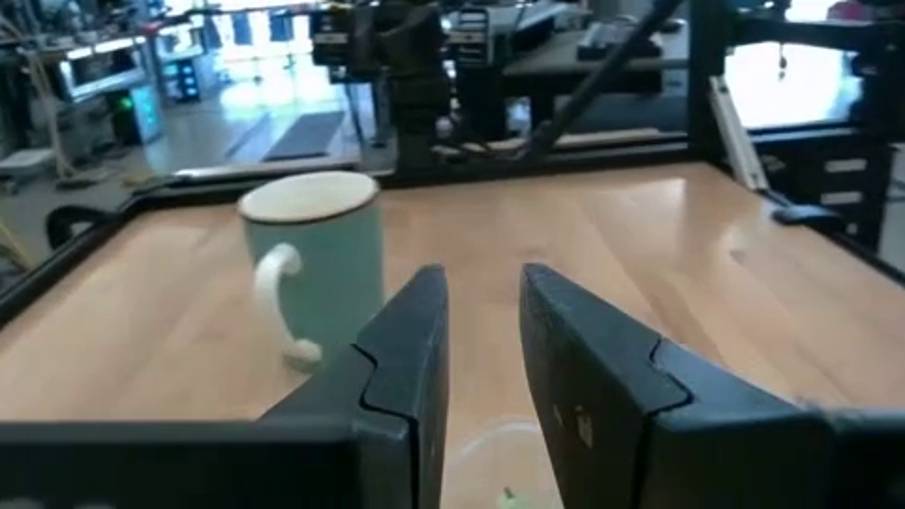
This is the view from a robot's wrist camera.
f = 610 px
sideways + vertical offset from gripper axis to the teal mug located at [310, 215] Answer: 7.9 cm to the left, 9.4 cm down
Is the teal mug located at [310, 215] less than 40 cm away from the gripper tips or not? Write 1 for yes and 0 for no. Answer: 1
